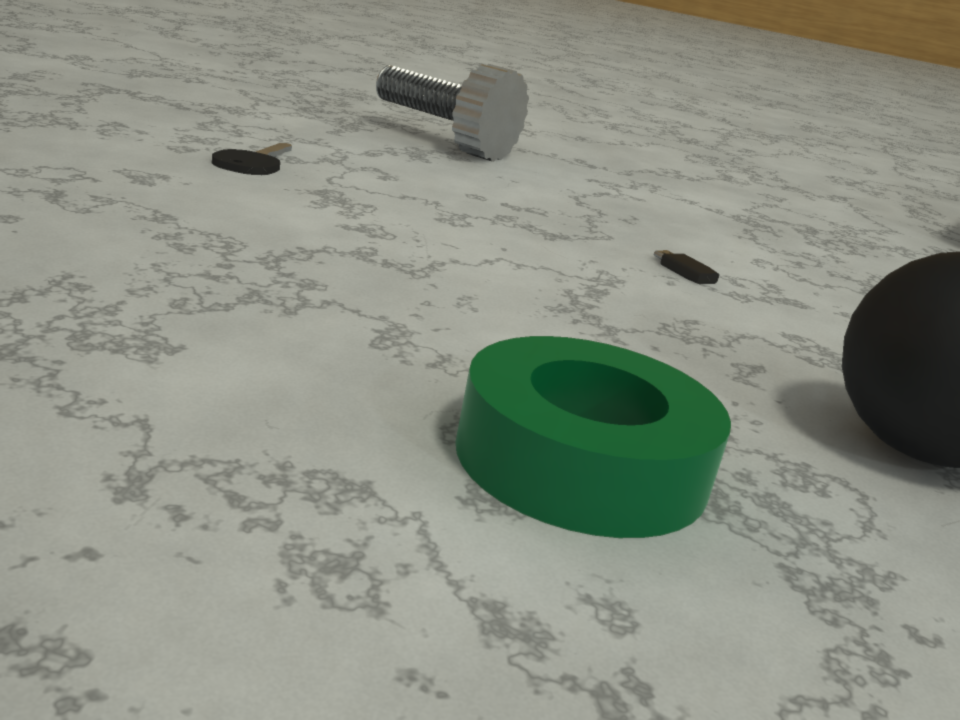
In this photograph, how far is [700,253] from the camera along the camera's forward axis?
0.414 metres

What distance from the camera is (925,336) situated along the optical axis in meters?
0.230

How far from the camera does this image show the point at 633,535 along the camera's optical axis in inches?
7.79

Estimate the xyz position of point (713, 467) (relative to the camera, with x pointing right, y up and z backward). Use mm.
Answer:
(50, -23, -204)

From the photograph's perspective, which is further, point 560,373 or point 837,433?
point 837,433

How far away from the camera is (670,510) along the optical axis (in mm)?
199

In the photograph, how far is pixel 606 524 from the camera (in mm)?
195

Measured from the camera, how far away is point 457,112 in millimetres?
489

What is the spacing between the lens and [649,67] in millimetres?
1162

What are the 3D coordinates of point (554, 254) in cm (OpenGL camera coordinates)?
(2.9, 4.1, -37.4)

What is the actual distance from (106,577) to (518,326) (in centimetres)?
16.3

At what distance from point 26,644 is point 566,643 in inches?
3.38

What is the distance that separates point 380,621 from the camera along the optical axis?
6.34 inches

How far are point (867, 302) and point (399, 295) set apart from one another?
13.8cm

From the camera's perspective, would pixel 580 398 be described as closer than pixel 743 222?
Yes

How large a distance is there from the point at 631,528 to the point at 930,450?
94 mm

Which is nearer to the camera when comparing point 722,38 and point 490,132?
point 490,132
